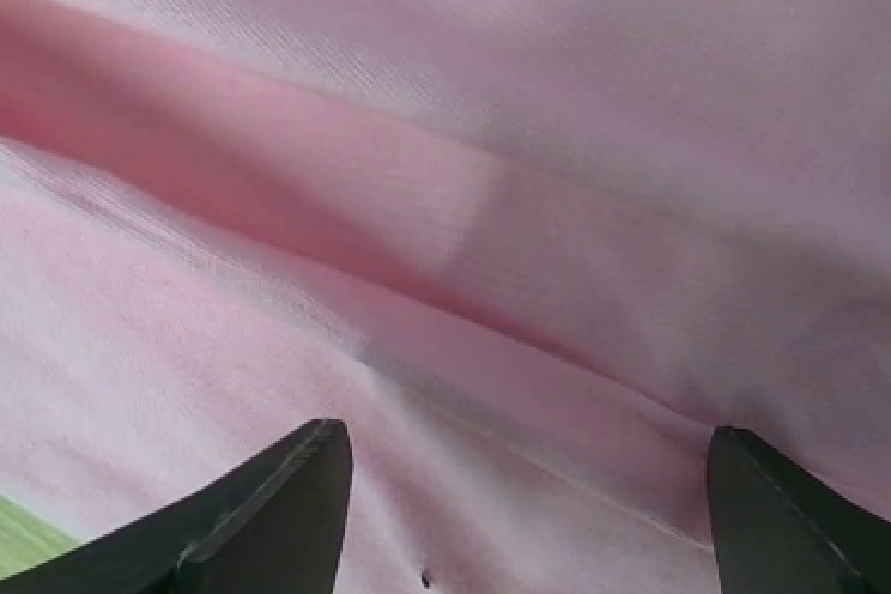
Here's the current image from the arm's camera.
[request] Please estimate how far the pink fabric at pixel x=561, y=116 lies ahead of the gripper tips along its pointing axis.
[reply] 0.037 meters
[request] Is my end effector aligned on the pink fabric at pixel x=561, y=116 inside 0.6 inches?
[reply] No
